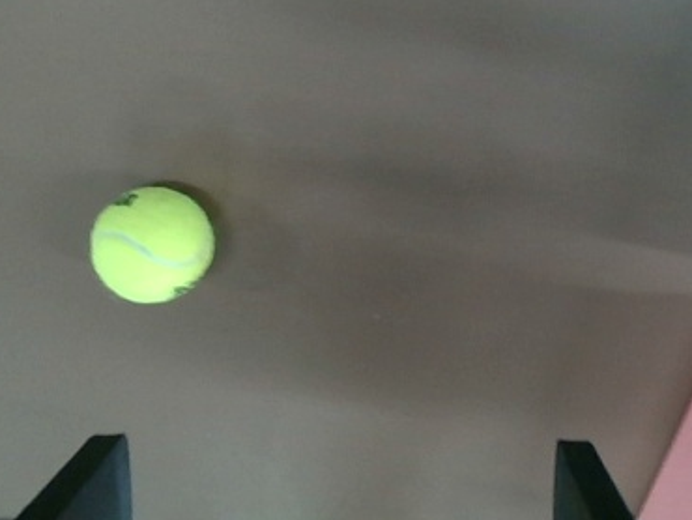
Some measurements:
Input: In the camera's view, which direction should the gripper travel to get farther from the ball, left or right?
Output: Right.
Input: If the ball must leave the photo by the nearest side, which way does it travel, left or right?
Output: Left.
